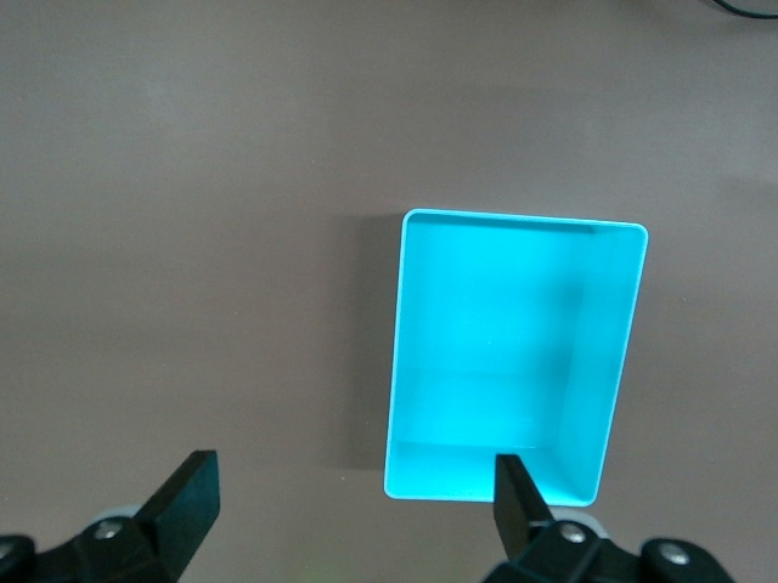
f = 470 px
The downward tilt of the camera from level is 77 degrees.
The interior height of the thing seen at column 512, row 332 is 9.3 cm.
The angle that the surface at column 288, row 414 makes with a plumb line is 90 degrees.
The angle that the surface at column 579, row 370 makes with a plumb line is 7 degrees.
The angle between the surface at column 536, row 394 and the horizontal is 1 degree.
